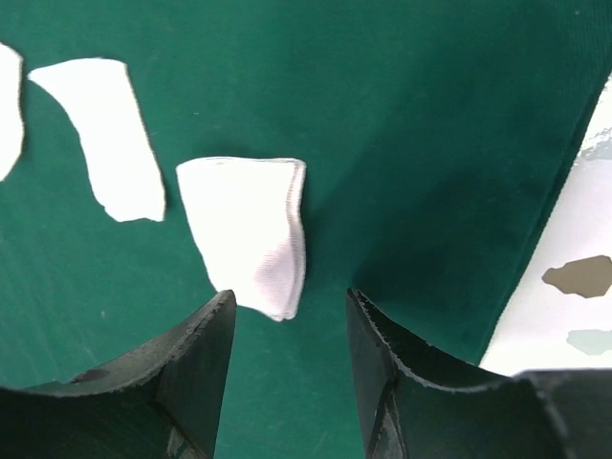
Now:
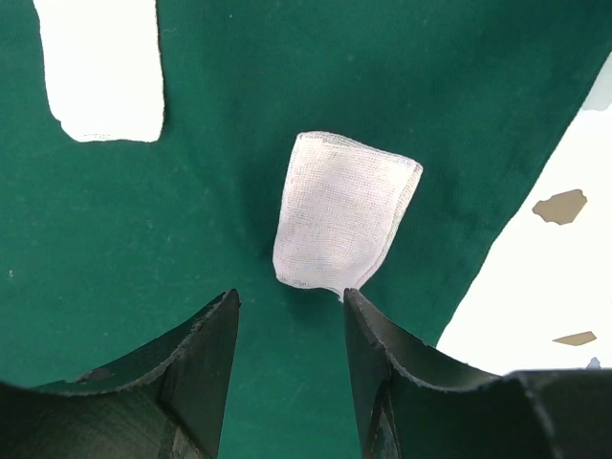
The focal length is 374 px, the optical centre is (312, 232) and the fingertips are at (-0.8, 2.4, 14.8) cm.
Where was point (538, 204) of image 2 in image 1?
[549, 272]
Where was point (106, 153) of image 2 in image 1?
[137, 228]
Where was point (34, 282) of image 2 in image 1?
[117, 321]
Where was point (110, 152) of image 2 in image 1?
[139, 227]
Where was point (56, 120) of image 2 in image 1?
[101, 206]
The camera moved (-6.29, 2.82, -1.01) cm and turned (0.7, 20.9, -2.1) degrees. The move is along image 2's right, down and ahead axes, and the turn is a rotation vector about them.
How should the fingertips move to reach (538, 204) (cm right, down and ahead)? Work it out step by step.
Same point in image 1: (549, 272)
Lens distortion: small
With the camera's turn undone = (549, 272) rotated by (-0.7, -20.9, 2.1) degrees = (387, 276)
Disparity in x = 387 - 538 = -151 px
Pixels from centre = 387 - 312 = 75 px
Depth = (focal length * move right - pixels from centre * move ahead) / disparity = (374 * (-6.29) - 75 * (-1.01)) / (-151) = (-2352.46 - (-75.75)) / (-151) = -2276.71 / (-151) = 15.1 cm
Right of the camera: about 9.3 cm
Down from the camera: about -1.2 cm
From the fingertips = (right, down, depth) - fingertips = (9.3, -1.2, 15.1) - (-0.8, 2.4, 14.8) = (10.1, -3.6, 0.3) cm
Is that point where the fingertips would close? no
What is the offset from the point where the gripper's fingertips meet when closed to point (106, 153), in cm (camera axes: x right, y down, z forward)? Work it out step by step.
Same point in image 1: (137, 228)
Lens distortion: small
With the camera's turn undone = (137, 228) rotated by (-0.7, -20.9, 2.1) degrees = (-75, 221)
Disparity in x = -75 - 106 = -181 px
Pixels from centre = -75 - 312 = -387 px
Depth = (focal length * move right - pixels from centre * move ahead) / disparity = (374 * (-6.29) - (-387) * (-1.01)) / (-181) = (-2352.46 - 390.87) / (-181) = -2743.33 / (-181) = 15.2 cm
Right of the camera = (x - centre x) * depth / focal length = (106 - 312) * 15.2 / 374 = -8.4 cm
Down from the camera = (y - centre y) * depth / focal length = (153 - 232) * 15.2 / 374 = -3.2 cm
From the fingertips = (right, down, depth) - fingertips = (-8.4, -3.2, 15.2) - (-0.8, 2.4, 14.8) = (-7.6, -5.6, 0.4) cm
Is that point where the fingertips would close? no
